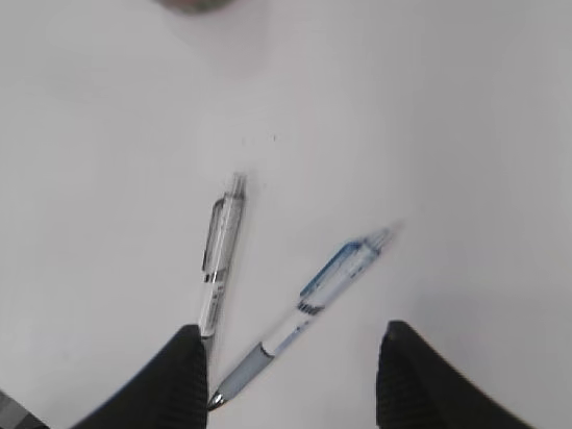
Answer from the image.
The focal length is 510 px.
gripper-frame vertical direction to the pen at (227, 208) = down
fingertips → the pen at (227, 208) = 0.157m
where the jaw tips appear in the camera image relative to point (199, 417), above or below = above
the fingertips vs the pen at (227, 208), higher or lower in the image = lower
